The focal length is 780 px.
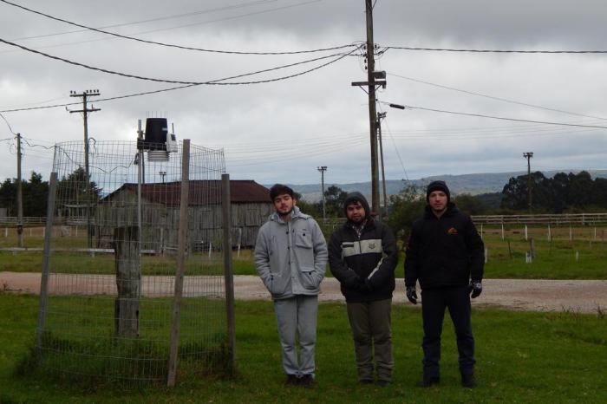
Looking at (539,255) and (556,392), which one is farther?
(539,255)

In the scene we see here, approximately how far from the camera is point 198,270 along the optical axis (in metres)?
7.76

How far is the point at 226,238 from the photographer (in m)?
8.11

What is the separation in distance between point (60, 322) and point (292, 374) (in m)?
2.41

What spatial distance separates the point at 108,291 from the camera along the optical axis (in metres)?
7.75

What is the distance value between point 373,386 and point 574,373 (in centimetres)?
241

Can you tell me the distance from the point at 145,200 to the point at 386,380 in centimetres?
297

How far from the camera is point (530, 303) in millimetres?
16438

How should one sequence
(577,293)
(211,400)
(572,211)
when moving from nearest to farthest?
1. (211,400)
2. (577,293)
3. (572,211)

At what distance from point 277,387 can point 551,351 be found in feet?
13.8

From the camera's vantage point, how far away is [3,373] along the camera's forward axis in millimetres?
8289

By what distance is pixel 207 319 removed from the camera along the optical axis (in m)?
7.91

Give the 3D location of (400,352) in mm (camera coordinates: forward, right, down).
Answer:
(9922, 1223, 1904)

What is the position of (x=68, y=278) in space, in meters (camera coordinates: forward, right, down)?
(7.92, -2.37, 0.77)

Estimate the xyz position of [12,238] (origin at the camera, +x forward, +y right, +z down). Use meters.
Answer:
(57.69, -21.40, 2.71)

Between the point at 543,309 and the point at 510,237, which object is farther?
the point at 510,237

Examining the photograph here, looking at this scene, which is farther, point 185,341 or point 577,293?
point 577,293

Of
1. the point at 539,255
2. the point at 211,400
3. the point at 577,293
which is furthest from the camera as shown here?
the point at 539,255

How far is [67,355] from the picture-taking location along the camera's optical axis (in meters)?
7.74

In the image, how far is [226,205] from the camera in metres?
8.10

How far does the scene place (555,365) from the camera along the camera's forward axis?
29.6 ft

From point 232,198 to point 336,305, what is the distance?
3489 cm

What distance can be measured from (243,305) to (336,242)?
351 inches
